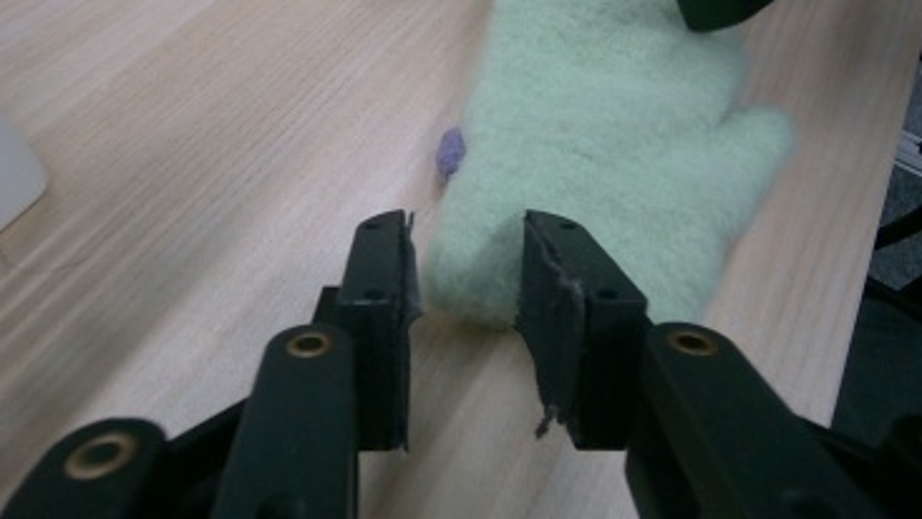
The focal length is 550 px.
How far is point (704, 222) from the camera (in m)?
0.115
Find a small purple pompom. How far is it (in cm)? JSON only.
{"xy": [452, 147], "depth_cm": 12.9}
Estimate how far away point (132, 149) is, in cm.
13.4
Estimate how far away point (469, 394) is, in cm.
11.5
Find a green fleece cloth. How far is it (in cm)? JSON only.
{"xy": [613, 144], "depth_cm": 12.2}
